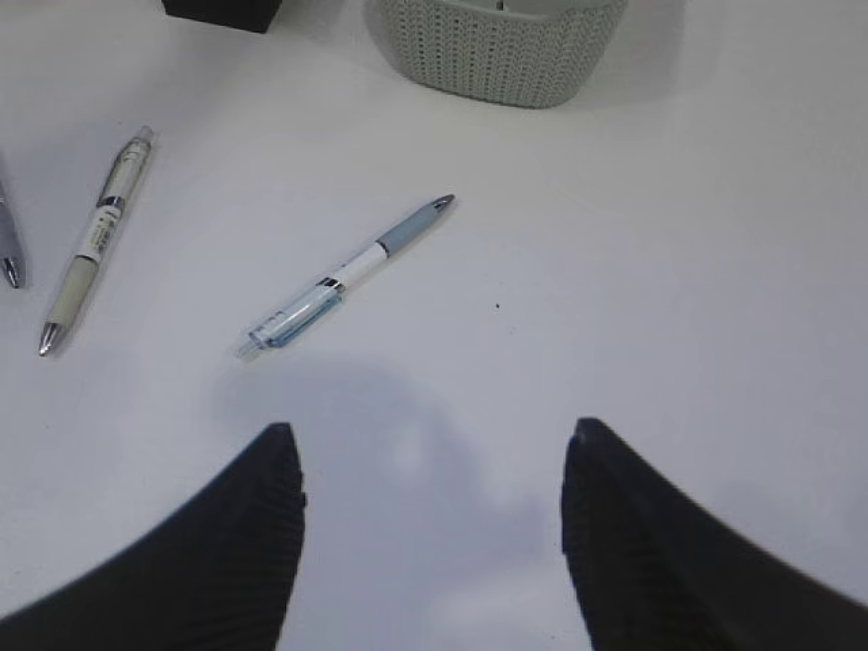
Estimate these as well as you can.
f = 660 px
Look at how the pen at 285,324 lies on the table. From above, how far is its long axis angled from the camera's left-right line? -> 43°.
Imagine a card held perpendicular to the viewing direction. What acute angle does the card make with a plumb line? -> 63°.
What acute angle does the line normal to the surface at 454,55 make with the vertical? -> 79°.
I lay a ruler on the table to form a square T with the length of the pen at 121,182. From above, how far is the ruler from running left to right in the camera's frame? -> 3°.
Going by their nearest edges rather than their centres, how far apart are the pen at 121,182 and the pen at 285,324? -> 8 cm.
